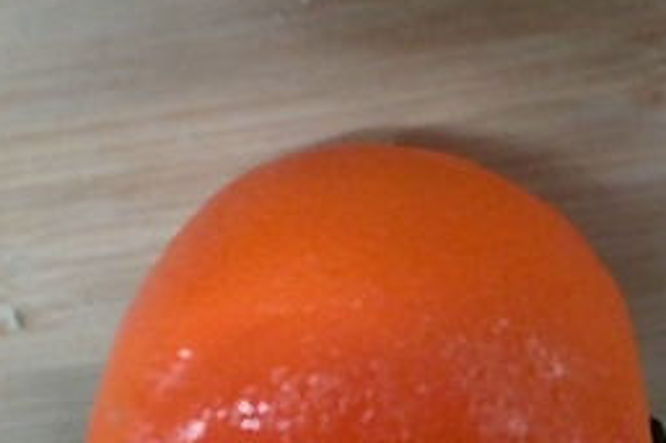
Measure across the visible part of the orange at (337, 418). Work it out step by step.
True span ≈ 6.6 cm
Opposite edges: (91, 418), (646, 418)
Apparent span = 646 - 91 = 555 px
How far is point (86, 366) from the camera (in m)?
0.17
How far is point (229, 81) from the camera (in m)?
0.16
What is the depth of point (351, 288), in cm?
11.3
